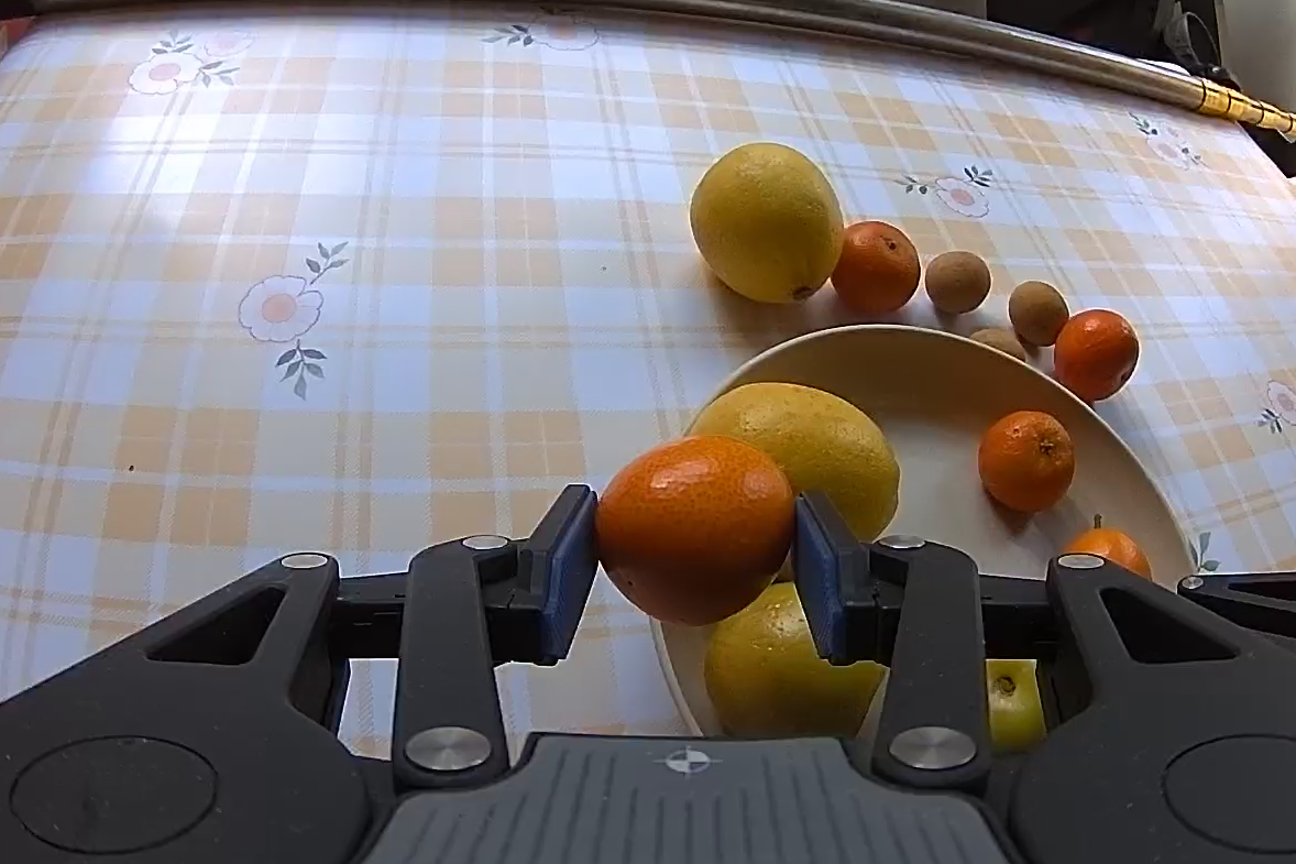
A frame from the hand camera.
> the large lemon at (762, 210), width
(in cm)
Around 5.9cm
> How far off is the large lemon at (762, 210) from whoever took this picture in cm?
Around 28.8cm
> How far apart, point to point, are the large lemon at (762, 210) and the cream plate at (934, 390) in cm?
Around 9.1cm
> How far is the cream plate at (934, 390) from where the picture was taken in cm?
Around 29.3cm
